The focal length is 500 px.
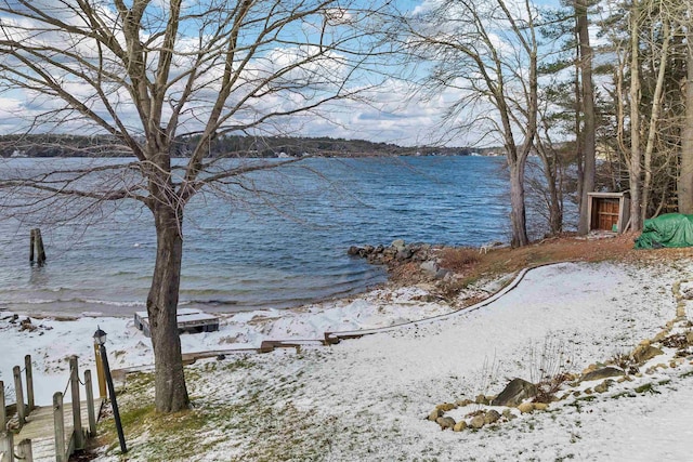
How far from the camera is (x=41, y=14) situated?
4.99 metres

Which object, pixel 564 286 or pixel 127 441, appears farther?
pixel 564 286

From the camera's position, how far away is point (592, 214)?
1909 cm

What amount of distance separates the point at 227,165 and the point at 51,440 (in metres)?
3.80

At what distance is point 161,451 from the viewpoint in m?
5.23

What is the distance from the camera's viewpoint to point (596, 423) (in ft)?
14.2

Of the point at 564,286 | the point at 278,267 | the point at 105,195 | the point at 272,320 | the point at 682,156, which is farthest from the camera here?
the point at 278,267

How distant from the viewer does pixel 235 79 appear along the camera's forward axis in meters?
5.91

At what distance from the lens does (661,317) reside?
7.86 meters

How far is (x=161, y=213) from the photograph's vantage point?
19.7 feet

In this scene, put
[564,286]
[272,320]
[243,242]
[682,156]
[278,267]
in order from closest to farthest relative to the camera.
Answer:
1. [564,286]
2. [272,320]
3. [682,156]
4. [278,267]
5. [243,242]

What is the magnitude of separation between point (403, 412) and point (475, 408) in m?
0.76

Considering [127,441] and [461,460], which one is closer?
[461,460]

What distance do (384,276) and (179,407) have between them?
14.4 m

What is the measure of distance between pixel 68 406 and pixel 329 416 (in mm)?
4003

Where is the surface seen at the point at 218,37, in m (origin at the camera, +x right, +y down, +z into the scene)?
(-1.31, -1.99, 5.12)

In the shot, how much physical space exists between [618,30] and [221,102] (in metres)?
17.9

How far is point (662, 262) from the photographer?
1144cm

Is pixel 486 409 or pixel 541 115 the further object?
pixel 541 115

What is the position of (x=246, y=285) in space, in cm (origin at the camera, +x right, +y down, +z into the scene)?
(-371, 200, 1850)

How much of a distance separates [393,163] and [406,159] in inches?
9.8

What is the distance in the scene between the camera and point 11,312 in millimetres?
15531

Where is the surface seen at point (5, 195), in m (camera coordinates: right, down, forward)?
(-3.49, -0.37, 5.12)
